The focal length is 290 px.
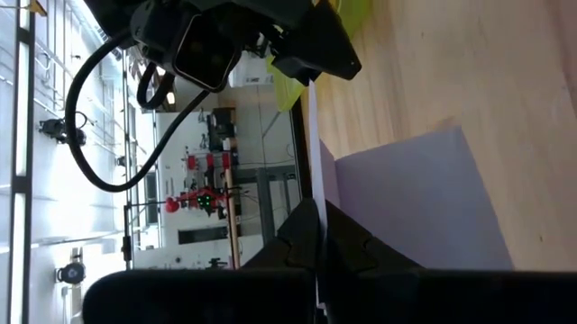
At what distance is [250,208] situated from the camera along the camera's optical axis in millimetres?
3381

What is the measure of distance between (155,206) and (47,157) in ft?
4.35

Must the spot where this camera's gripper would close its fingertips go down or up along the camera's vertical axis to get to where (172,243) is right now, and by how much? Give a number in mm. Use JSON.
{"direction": "down", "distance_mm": 943}

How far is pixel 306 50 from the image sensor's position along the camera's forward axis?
0.641ft

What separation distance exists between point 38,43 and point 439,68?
4573 millimetres

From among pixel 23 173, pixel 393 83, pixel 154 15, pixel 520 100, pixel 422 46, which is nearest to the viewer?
pixel 520 100

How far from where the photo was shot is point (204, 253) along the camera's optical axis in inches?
142.18

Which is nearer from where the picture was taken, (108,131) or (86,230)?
(86,230)

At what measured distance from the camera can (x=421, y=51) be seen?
235mm

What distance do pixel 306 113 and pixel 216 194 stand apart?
2.98m

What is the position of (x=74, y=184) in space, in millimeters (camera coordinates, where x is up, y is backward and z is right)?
(-254, -3647, -2728)

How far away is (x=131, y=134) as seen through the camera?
4119mm

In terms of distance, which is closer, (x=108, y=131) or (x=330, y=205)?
(x=330, y=205)

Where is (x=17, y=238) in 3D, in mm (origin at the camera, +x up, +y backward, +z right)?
(-713, -2774, -2619)

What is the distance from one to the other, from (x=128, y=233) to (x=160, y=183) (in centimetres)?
75.1

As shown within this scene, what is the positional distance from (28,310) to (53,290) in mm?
398

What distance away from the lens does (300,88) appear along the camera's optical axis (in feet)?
1.50

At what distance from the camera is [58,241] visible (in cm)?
332.2

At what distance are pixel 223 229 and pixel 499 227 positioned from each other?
12.214 feet

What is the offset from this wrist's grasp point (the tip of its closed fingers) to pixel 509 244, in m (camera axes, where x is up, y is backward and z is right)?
(-0.029, -0.063, 0.121)

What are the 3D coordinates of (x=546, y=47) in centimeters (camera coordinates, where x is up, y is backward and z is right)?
(6.1, -14.9, 13.3)

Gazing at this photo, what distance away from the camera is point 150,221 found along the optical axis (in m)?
3.58

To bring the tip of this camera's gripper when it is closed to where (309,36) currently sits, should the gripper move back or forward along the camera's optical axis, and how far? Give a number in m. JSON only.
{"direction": "forward", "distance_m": 0.088}

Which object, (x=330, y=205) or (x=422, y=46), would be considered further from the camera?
(x=422, y=46)

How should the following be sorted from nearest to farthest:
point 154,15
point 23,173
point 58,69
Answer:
point 154,15, point 23,173, point 58,69

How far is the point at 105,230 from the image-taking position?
158.27 inches

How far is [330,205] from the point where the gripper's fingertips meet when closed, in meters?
0.01
